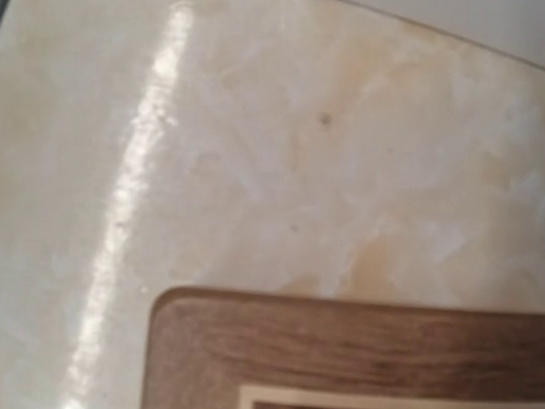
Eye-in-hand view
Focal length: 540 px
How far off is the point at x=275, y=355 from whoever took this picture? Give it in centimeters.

Approximately 11.6 centimeters.

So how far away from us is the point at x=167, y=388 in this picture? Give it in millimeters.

Approximately 116 millimeters.

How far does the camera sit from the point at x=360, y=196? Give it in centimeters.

Approximately 14.5 centimeters.

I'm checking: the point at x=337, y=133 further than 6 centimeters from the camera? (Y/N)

Y.

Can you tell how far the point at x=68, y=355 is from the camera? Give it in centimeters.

Approximately 14.2 centimeters.

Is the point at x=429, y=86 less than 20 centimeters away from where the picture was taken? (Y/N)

Y.

